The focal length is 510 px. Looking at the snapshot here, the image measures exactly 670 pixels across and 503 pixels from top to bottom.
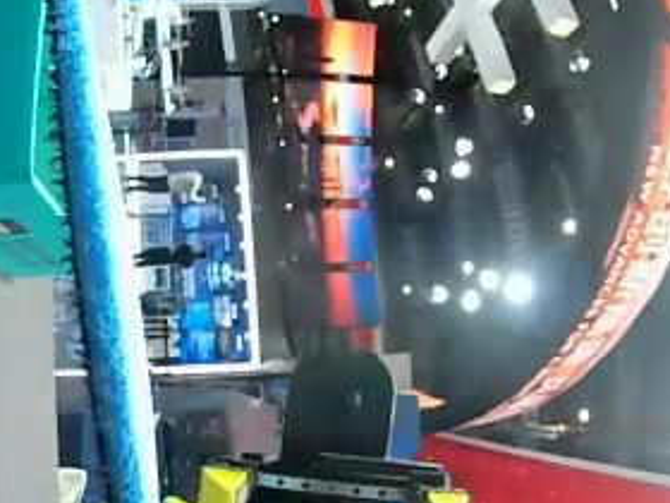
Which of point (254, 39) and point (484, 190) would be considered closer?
point (484, 190)

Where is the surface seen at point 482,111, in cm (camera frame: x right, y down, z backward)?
(192.6, -173.6, -603.4)

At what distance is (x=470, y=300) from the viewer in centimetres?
616.3

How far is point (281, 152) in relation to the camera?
273.66 inches

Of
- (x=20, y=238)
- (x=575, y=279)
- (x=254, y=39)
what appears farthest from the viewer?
(x=254, y=39)

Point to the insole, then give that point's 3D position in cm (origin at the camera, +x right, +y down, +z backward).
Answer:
[106, 298], at (-3.2, 0.6, -6.6)

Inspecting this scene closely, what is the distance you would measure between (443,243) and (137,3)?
493.1 centimetres

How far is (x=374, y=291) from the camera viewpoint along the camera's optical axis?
23.542 feet

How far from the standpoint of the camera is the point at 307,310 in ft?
22.50

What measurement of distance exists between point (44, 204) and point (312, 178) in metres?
6.79

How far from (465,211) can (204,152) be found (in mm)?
3482

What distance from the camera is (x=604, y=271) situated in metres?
4.55

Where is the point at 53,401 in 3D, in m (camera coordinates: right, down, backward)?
(-0.495, 0.267, -0.776)

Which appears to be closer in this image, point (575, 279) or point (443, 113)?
point (575, 279)

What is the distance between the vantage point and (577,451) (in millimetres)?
4614

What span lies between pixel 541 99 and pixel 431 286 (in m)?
2.88

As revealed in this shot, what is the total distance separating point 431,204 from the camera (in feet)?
22.41

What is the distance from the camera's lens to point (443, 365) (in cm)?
642.7
